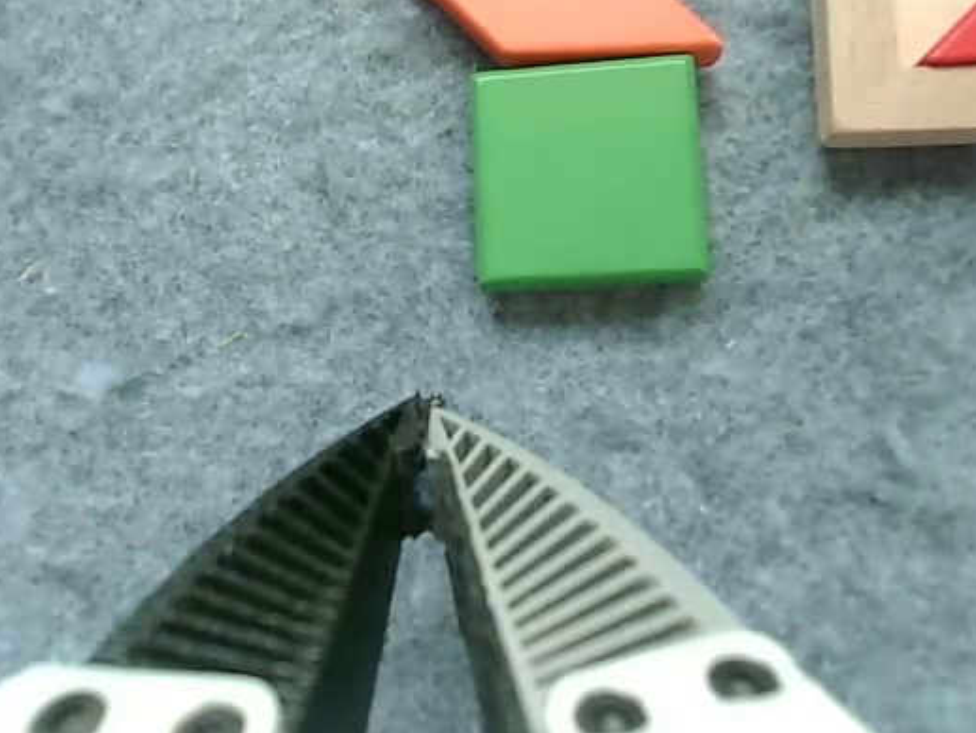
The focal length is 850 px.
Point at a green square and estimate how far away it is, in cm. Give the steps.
Pixel: (589, 165)
Endpoints: (476, 180), (702, 168)
Size in pixels = √((702 − 476)² + (180 − 168)²) = 226 px
Actual size ≈ 3.4 cm
Depth = focal length × actual size / size in pixels = 850 × 3.4 / 226 = 12.8 cm
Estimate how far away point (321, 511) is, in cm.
10.4
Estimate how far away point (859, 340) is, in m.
0.13
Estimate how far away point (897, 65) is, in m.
0.13
